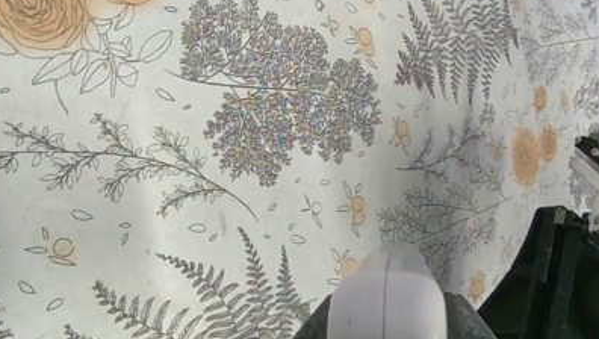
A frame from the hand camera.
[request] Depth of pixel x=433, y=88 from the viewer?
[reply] 423 mm
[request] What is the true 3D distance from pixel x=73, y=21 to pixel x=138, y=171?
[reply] 62 mm
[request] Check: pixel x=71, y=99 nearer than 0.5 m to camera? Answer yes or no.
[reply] yes
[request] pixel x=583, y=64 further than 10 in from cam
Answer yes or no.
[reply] yes
